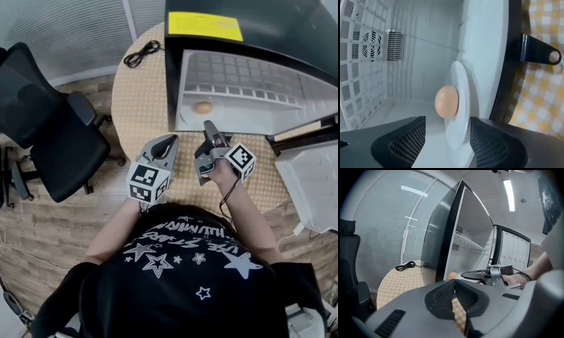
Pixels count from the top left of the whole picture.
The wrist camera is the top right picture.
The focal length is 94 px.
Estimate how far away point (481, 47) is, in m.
0.117
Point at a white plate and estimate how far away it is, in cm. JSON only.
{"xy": [462, 100], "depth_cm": 12.7}
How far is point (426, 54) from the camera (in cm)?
27.3
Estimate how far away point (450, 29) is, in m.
0.267
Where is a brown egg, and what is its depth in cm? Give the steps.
Position in the image: (446, 101)
Opposite edges: (446, 85), (446, 118)
Span in the image = 118 − 85 = 33 px
Actual span ≈ 5.4 cm
Depth = focal length × actual span / span in the image = 94 × 5.4 / 33 = 15.4 cm
